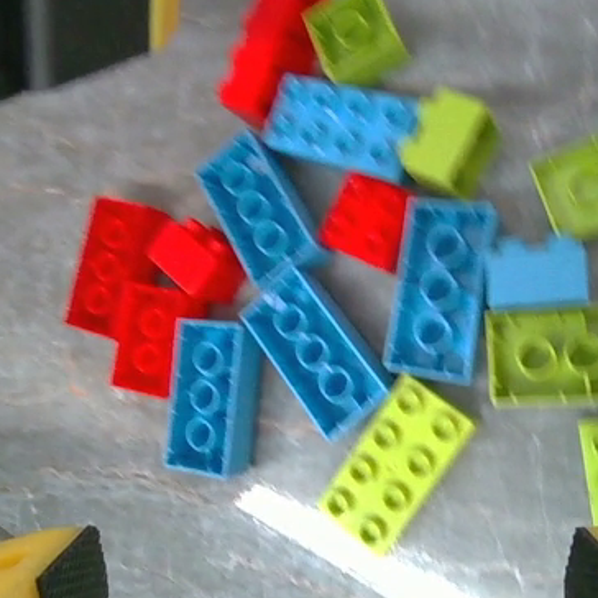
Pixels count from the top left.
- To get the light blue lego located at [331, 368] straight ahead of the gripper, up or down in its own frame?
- Down
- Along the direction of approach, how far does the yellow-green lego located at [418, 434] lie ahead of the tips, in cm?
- 12 centimetres
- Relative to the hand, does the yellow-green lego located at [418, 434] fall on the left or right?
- Right
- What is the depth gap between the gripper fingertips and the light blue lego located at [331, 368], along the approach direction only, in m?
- 0.15 metres
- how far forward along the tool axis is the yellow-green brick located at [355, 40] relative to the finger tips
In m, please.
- 0.21 metres
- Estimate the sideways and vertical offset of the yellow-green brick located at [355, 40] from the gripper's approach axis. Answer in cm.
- 1 centimetre to the right, 6 centimetres up
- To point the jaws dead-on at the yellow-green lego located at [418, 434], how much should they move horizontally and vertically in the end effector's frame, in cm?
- 3 centimetres right; 7 centimetres down
